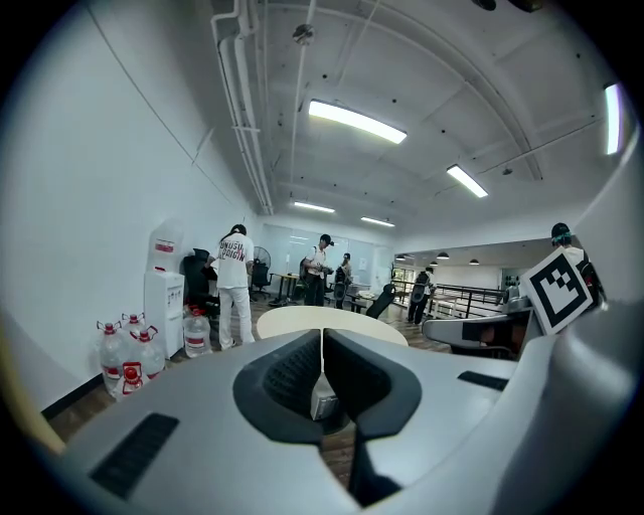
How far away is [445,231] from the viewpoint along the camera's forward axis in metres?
4.342

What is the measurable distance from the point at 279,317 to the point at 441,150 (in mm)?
4243

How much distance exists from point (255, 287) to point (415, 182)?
244.87 inches

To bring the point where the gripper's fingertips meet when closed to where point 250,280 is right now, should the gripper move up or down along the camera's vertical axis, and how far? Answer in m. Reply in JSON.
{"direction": "down", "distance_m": 0.771}

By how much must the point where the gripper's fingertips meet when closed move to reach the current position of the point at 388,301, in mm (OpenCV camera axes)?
(1041, 671, 2116)

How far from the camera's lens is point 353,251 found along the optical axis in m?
5.915

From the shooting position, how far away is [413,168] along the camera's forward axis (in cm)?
337.2

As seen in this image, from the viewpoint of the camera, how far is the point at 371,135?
2.685m

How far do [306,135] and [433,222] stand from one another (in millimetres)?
4983

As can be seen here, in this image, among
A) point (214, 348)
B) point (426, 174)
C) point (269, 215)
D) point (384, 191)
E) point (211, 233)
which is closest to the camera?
point (214, 348)

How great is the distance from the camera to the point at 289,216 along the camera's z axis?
5765 millimetres

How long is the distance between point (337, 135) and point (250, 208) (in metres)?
3.223

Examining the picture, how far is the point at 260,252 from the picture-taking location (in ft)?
15.499

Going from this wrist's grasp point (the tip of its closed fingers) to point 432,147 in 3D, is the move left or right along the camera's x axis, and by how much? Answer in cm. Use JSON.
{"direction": "right", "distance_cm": 236.9}

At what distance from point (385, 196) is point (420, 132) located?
9.728ft

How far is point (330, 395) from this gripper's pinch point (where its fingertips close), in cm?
123.9

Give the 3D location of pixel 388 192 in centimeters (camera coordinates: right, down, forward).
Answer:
(231.8, -214.0, 483.3)

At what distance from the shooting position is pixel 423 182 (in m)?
3.789

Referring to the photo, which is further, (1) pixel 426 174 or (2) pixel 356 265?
(2) pixel 356 265

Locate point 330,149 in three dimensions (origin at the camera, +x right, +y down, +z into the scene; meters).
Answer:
(0.228, -2.619, 3.379)

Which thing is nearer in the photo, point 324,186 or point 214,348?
point 214,348

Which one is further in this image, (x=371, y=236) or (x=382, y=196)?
(x=371, y=236)

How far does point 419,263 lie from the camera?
5749 millimetres

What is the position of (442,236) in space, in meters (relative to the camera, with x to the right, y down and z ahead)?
(4.131, -0.613, 4.464)

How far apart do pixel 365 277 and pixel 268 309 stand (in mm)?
3837

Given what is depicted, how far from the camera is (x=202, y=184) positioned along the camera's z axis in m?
1.824

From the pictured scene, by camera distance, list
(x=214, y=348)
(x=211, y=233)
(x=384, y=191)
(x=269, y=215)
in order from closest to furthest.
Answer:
(x=214, y=348) → (x=211, y=233) → (x=384, y=191) → (x=269, y=215)
